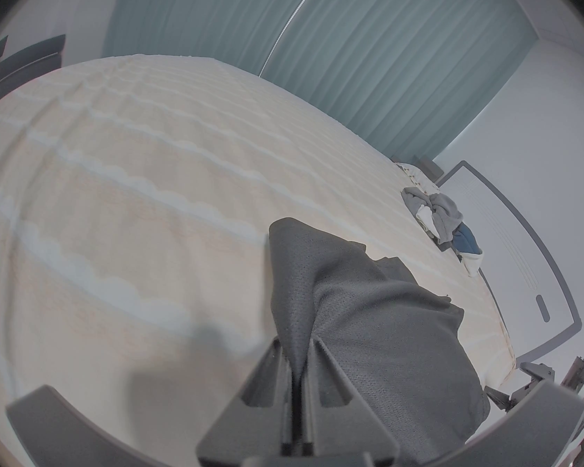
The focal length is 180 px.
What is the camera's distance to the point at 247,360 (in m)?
0.080

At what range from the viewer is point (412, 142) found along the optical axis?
1.368 metres

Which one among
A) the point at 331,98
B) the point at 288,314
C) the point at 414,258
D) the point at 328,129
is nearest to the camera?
the point at 288,314

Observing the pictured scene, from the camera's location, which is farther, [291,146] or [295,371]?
[291,146]

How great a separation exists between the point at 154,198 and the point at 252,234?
7.8cm

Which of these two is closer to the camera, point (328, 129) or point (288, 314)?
point (288, 314)

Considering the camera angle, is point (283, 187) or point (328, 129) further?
point (328, 129)

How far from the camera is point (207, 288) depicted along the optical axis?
0.095 m

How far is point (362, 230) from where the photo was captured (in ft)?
0.763

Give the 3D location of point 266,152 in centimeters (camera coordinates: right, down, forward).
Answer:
(-3.5, -10.9, 23.2)

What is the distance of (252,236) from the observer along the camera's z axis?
5.35 inches

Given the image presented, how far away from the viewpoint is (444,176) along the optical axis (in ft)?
4.091

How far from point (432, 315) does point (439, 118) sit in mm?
1851

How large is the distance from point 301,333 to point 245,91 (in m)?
0.575

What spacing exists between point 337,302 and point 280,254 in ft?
0.168

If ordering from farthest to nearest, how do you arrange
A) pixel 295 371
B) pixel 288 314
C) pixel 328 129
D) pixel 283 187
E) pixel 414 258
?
pixel 328 129 → pixel 414 258 → pixel 283 187 → pixel 288 314 → pixel 295 371

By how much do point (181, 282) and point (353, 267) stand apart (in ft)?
0.398

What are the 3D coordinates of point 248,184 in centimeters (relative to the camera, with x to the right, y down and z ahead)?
(-4.3, -4.8, 17.2)

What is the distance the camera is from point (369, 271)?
14.7cm

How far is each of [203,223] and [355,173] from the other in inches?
14.40

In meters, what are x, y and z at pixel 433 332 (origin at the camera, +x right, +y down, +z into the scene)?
(0.162, 0.111, 0.154)

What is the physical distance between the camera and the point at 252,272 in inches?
4.60

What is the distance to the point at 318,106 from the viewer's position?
1.223 meters
